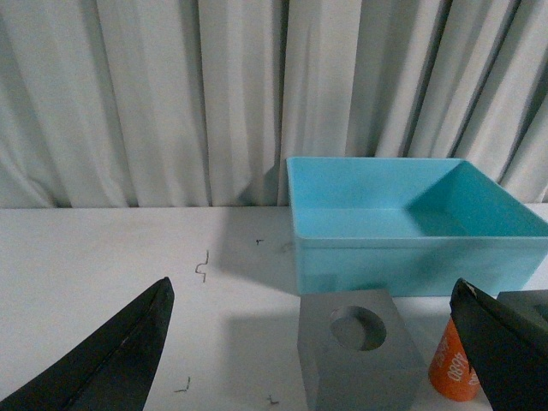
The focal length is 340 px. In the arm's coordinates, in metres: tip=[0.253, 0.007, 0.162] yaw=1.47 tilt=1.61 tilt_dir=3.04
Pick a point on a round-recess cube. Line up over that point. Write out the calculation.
Round-recess cube: at (360, 351)
Going straight down, the gripper lands: below the picture
Error right in the picture: about 0.070 m
Error up in the picture: about 0.117 m
Picture right, in the arm's axes = (cos(yaw), sin(yaw)) = (cos(1.47), sin(1.47)) = (0.101, 0.995)
Picture up, in the arm's axes = (-sin(yaw), cos(yaw)) = (-0.995, 0.101)
Move = error right * picture right + error up * picture up = 0.070 * (0.101, 0.995) + 0.117 * (-0.995, 0.101) = (-0.109, 0.081) m
New position = tip + move = (0.253, 0.007) + (-0.109, 0.081) = (0.144, 0.088) m
Length of the move = sqrt((-0.109)^2 + 0.081^2) = 0.136 m
Lined up before the move (within 0.02 m)? 0.136 >= 0.02, so no
